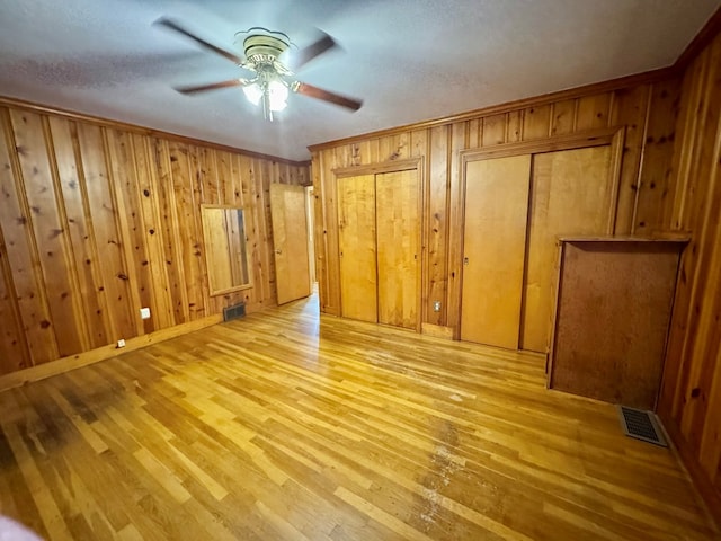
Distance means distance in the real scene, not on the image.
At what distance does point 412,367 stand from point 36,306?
3477mm

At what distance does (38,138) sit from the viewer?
2547 millimetres

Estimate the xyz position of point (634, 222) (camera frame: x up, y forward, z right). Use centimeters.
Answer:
(40, 240, 227)

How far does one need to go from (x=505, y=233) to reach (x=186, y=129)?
11.7 ft

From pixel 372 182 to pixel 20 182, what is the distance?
329 centimetres

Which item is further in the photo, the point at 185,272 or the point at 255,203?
the point at 255,203

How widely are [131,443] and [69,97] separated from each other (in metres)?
2.72

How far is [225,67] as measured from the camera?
1994 millimetres

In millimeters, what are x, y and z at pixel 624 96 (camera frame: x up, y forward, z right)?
(1397, 2324, 2121)

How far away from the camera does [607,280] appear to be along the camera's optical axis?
6.74 ft

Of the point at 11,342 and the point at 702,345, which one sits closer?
the point at 702,345

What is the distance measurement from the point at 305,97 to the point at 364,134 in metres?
1.19

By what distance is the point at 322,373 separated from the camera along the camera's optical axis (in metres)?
2.64

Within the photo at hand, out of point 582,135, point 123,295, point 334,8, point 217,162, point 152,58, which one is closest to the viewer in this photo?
point 334,8

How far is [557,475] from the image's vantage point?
1.55 m

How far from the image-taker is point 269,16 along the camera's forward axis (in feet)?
4.80

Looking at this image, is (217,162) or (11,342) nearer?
(11,342)

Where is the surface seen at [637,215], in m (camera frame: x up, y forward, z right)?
(0.45, 2.39, 2.28)

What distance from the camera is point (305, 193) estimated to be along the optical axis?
17.1 feet

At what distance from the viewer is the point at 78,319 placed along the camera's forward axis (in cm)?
287

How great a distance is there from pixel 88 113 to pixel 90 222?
40.0 inches

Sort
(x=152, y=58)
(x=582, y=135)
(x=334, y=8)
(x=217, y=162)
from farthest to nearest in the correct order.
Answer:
1. (x=217, y=162)
2. (x=582, y=135)
3. (x=152, y=58)
4. (x=334, y=8)

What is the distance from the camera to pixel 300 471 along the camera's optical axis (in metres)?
1.61
